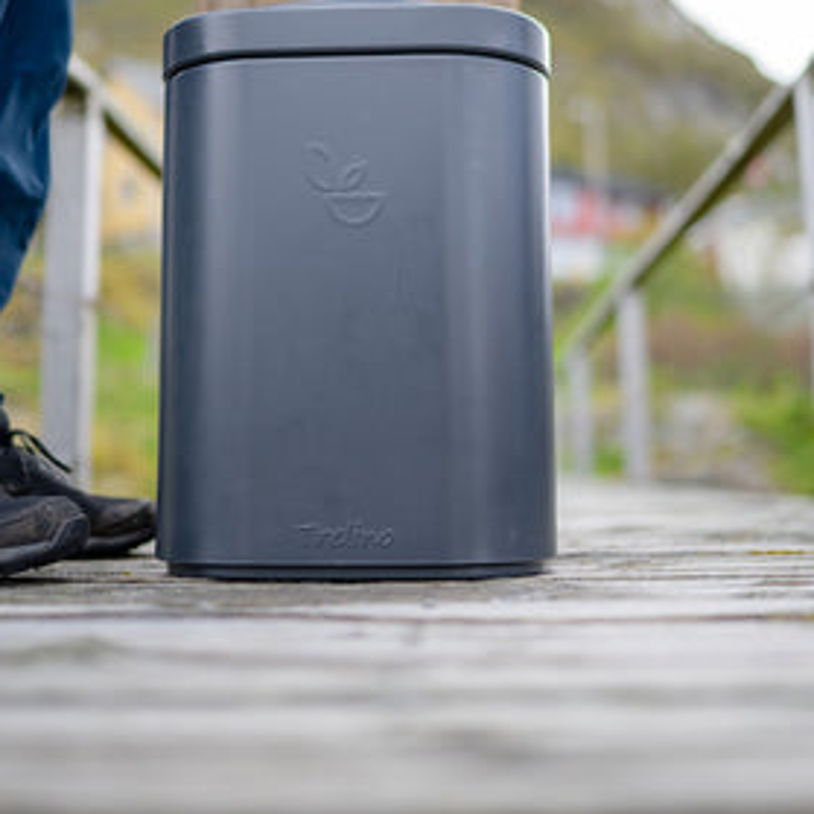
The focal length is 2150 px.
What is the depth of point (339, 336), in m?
1.613
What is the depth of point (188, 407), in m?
1.616
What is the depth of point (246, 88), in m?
1.619
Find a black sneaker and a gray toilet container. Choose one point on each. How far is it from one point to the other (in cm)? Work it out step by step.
Black sneaker: pixel (51, 479), depth ≈ 164.6 cm
Gray toilet container: pixel (357, 293), depth ≈ 161.3 cm
Offset in the image plane ≈ 27.7 cm
Depth offset = 164.6 - 161.3 = 3.3 cm
Total distance = √(offset in the image plane² + depth offset²) = √(27.7² + 3.3²) = 27.9 cm
